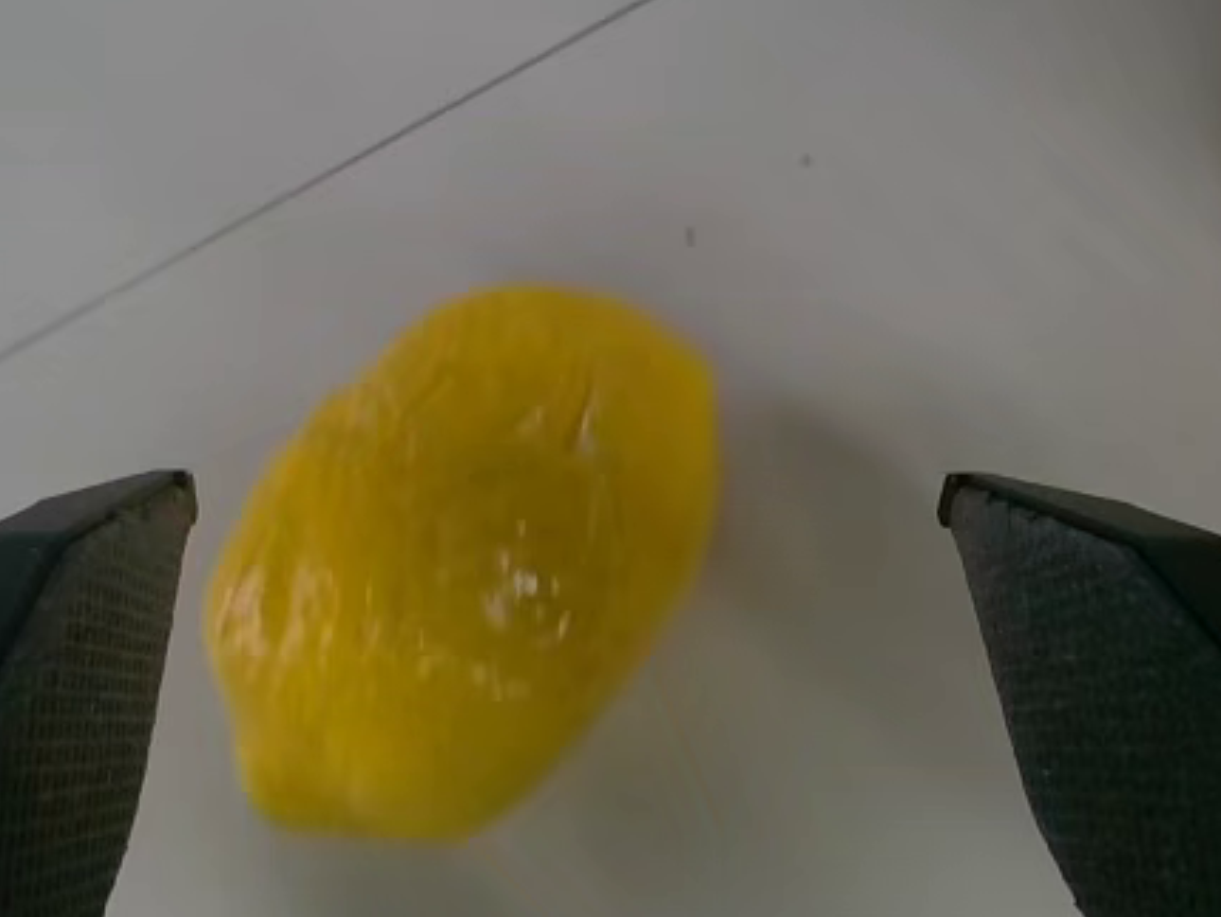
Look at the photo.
At what distance from the camera does the lemon appear?
A: 3 inches
B: 5 inches
C: 8 inches
D: 2 inches
B

What size is the lemon along its longest edge? (Unit: inches)
3 inches

Do you know how wide the lemon is? (Unit: inches)
2 inches

